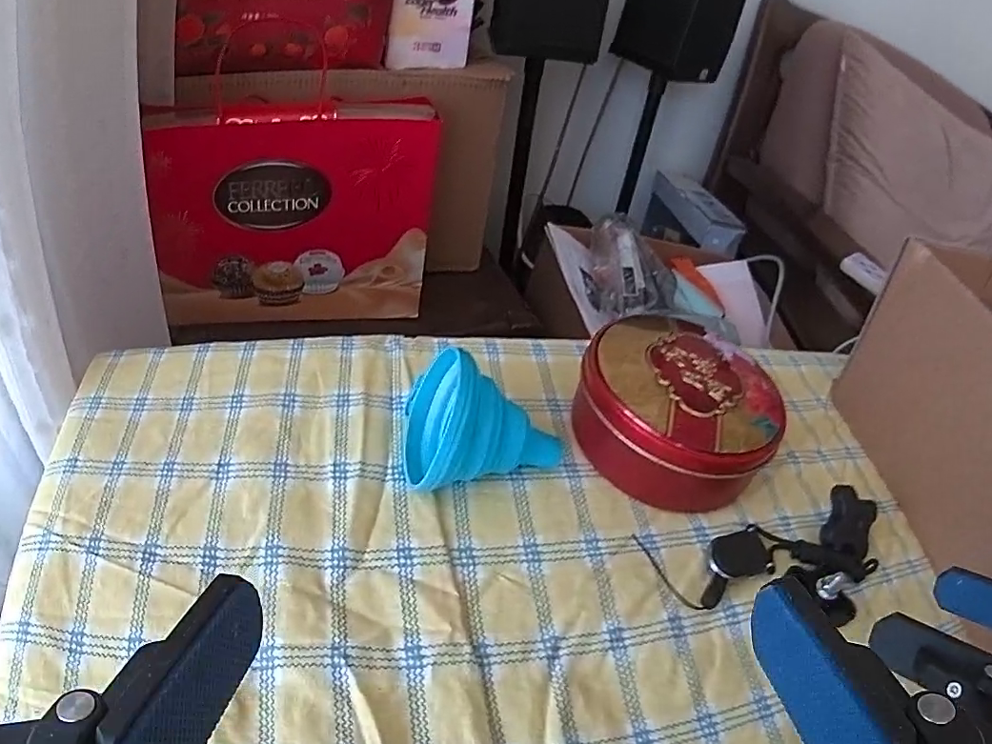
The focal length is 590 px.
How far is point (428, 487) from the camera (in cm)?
25.5
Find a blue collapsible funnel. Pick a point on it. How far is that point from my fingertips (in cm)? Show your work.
Where the fingertips would meet: pixel (503, 568), depth ≈ 13.1 cm
Blue collapsible funnel: pixel (468, 419), depth ≈ 24.7 cm
Forward = object depth - fingertip depth = 24.7 - 13.1 = 11.6 cm
Right of the fingertips ≈ -1.5 cm
Down from the fingertips ≈ -3.3 cm
Straight-line distance = sqrt(forward^2 + right^2 + down^2) = sqrt(11.6^2 + (-1.5)^2 + (-3.3)^2) = 12.2 cm
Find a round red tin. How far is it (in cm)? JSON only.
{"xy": [678, 424], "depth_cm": 26.6}
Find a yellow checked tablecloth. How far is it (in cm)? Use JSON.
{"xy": [415, 705], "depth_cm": 20.0}
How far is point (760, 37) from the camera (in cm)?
86.7
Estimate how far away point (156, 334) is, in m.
0.471
